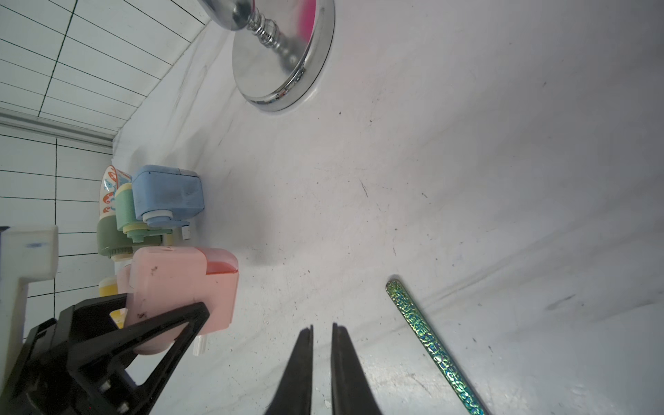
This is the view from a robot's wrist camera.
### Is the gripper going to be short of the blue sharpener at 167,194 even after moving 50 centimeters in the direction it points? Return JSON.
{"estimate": false}

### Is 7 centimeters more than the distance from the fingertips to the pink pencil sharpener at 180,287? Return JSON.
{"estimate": false}

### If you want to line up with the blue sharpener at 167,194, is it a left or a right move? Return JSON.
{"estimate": "left"}

